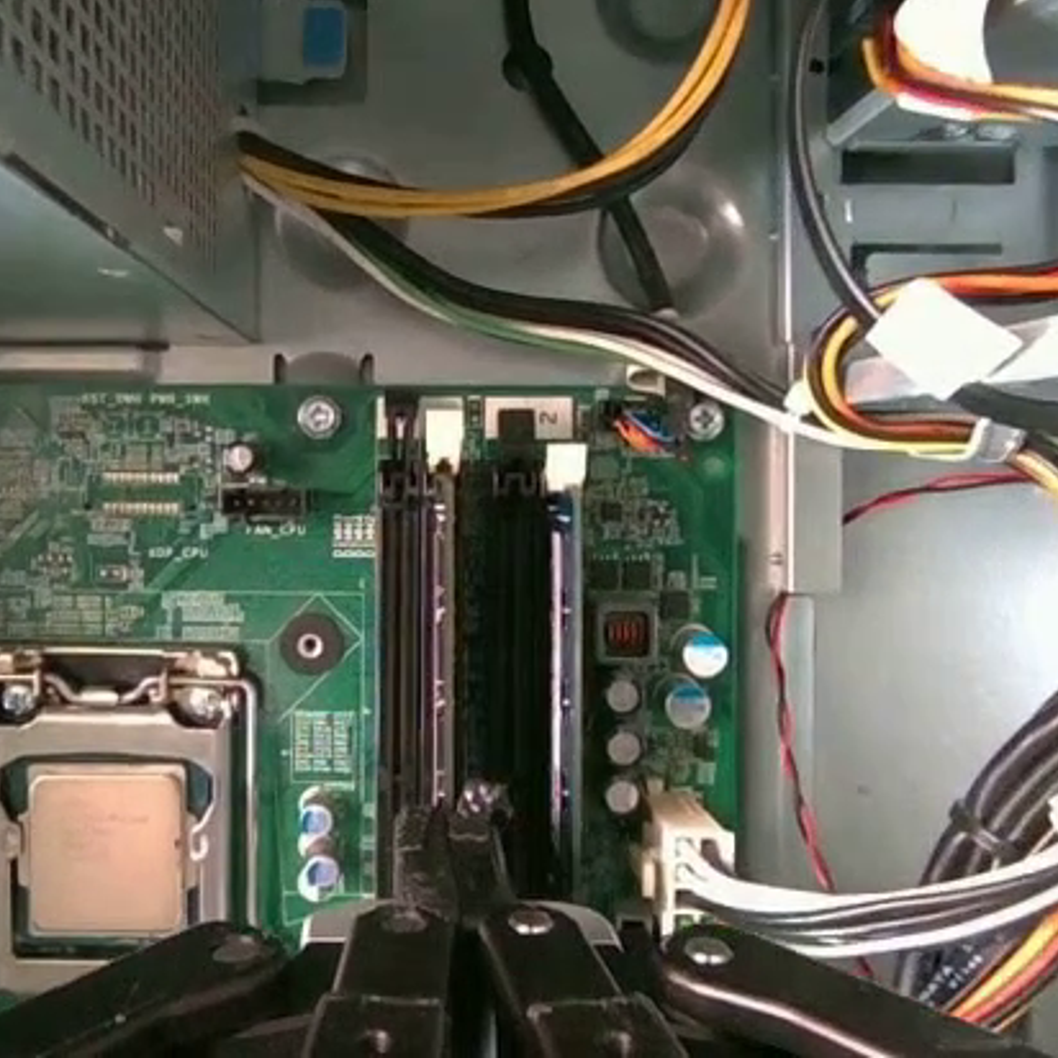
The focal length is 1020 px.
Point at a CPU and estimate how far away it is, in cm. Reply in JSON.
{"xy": [109, 848], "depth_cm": 18.8}
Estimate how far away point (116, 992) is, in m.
0.096
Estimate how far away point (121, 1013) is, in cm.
9.3
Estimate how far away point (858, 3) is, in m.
0.153
